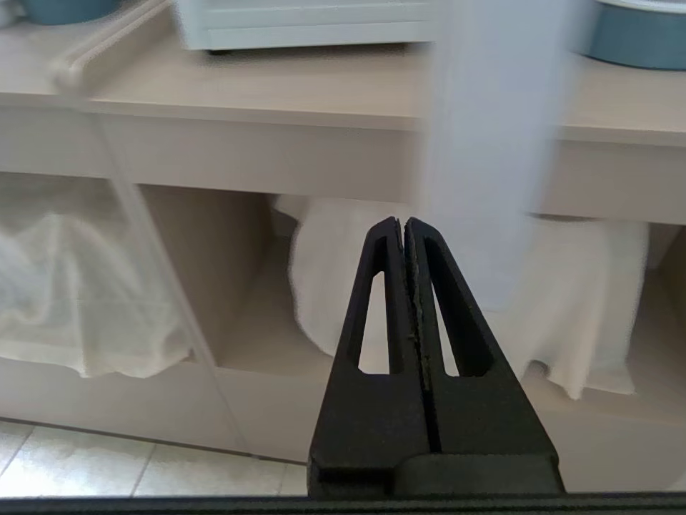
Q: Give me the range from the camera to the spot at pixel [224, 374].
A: Approx. 826 millimeters
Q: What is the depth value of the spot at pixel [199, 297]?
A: Approx. 726 millimeters
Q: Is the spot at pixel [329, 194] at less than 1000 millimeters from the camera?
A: Yep
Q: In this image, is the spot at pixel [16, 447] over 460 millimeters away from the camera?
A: Yep
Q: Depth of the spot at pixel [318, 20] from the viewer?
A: Approx. 476 millimeters
